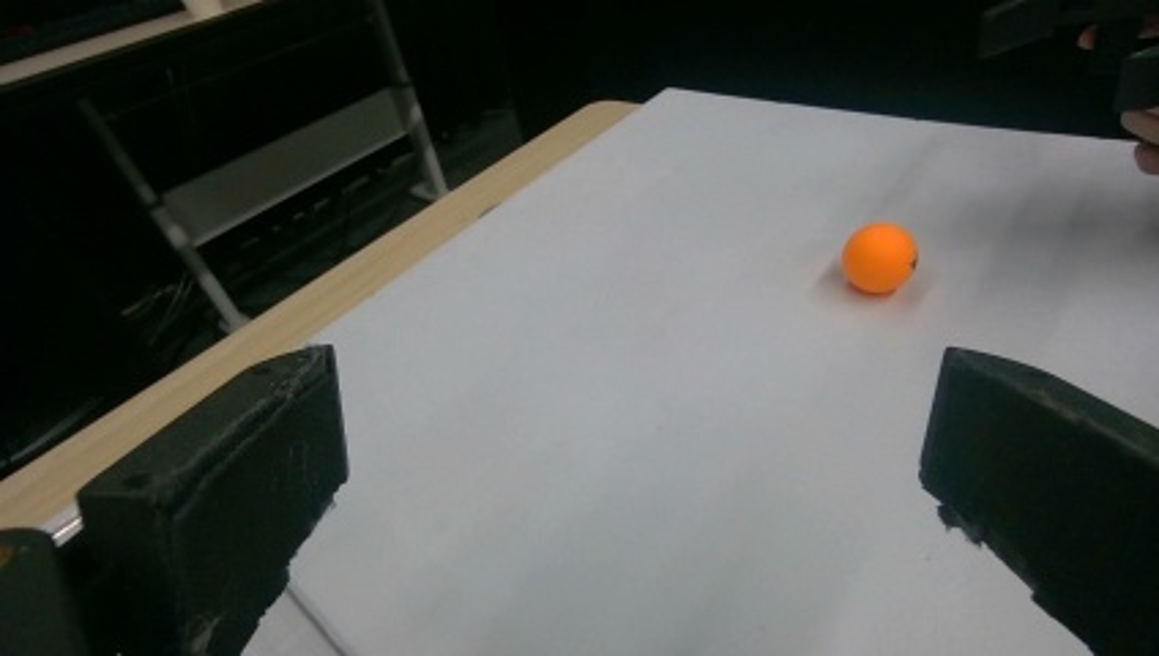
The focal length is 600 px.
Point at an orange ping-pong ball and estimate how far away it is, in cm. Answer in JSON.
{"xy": [878, 255], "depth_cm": 33.2}
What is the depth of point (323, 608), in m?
0.262
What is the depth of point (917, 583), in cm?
23.2
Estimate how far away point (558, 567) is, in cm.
26.0
